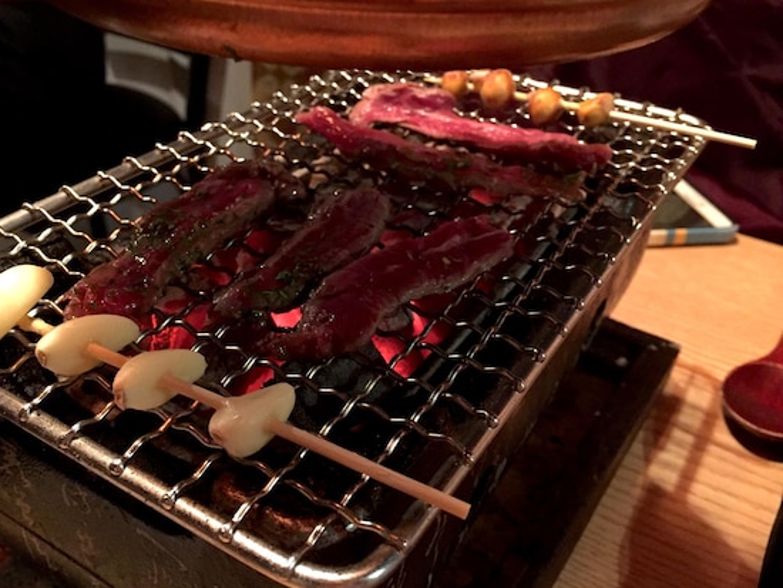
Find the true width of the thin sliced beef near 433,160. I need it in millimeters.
27
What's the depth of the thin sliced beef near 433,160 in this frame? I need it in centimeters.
44.6
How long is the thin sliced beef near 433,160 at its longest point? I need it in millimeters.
102
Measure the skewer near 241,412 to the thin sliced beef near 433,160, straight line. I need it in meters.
0.176
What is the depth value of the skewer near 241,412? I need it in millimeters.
299
